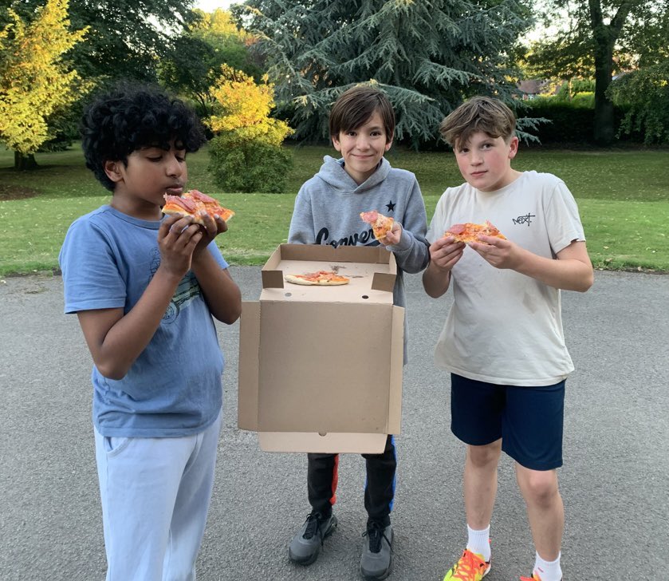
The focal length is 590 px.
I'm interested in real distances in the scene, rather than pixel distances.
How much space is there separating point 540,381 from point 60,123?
70.2 ft

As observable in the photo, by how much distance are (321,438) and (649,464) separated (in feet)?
7.67

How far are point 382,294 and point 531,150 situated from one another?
3015cm

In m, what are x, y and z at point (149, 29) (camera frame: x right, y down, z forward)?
(-8.00, -11.26, 25.48)

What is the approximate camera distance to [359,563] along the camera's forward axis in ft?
8.37

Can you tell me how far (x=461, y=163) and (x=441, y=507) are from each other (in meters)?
1.73

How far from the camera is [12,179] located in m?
21.7

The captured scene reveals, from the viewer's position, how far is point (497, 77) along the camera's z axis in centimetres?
2059

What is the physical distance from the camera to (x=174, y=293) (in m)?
1.54

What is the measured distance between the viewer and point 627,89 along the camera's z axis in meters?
21.4

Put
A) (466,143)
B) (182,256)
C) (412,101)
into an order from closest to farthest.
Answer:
(182,256) → (466,143) → (412,101)

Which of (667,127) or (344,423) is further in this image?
(667,127)

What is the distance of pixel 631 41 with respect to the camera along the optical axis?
2673 centimetres

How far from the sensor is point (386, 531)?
8.53 ft

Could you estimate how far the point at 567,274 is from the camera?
1994 millimetres

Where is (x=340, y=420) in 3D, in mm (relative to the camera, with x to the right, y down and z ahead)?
(20, 403, 1830)

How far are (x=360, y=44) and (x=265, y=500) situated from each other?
19194 mm

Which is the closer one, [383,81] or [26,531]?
[26,531]

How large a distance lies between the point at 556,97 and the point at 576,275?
123 ft

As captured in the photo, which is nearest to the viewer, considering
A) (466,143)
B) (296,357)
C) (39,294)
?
(296,357)

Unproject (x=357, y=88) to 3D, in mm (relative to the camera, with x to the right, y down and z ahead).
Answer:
(89, -782, 2277)

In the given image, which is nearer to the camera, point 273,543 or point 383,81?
point 273,543

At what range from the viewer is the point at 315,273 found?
78.3 inches
